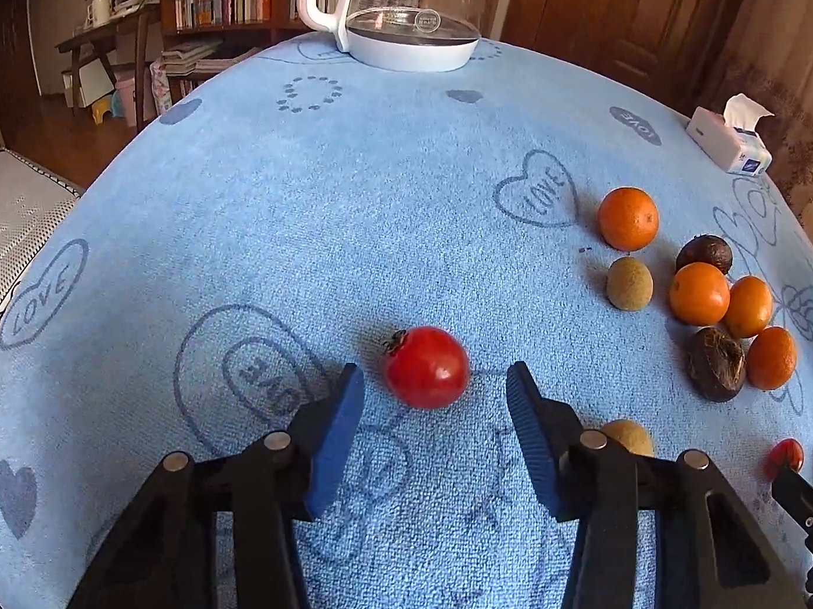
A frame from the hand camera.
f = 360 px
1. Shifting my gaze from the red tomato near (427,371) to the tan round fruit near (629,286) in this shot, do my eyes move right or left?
right
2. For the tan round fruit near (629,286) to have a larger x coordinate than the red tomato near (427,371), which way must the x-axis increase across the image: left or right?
right
